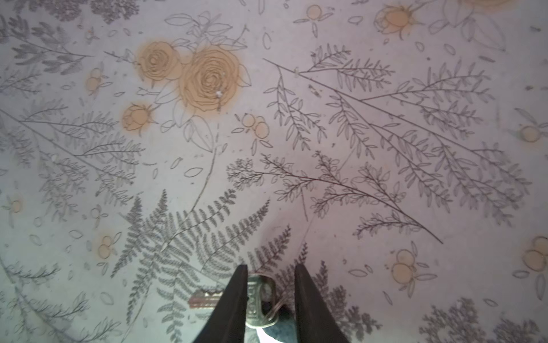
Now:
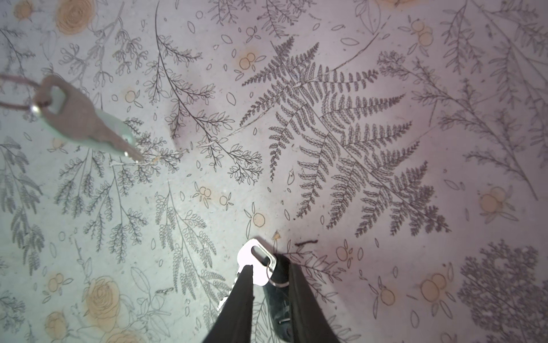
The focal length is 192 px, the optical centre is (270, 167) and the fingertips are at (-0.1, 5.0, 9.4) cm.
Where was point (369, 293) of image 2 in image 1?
out of view
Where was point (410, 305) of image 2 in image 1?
out of view
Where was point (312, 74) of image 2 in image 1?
[173, 227]
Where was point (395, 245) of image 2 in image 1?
out of view
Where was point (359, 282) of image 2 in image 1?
out of view
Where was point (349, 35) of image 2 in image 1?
[190, 164]
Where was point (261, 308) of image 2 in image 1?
out of view
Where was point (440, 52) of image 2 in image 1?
[281, 136]
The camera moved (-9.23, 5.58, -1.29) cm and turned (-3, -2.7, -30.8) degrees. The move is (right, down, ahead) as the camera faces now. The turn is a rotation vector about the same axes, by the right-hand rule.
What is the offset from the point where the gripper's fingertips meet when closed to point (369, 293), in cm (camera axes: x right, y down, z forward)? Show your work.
In image 1: out of view, so can't triangulate
Depth ≈ 11.6 cm
Right of the camera ≈ 6.0 cm
Down from the camera ≈ 7.2 cm
From the fingertips = (right, down, depth) - fingertips = (6.0, 7.2, 11.6) - (-0.1, 5.0, 9.4) = (6.1, 2.2, 2.2) cm
Between the fingers? no
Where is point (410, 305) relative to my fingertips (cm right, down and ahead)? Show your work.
In image 1: out of view, so can't triangulate
Depth ≈ 11.3 cm
Right of the camera ≈ 8.2 cm
Down from the camera ≈ 7.6 cm
From the fingertips = (right, down, depth) - fingertips = (8.2, 7.6, 11.3) - (-0.1, 5.0, 9.4) = (8.3, 2.6, 1.9) cm
Between the fingers? no
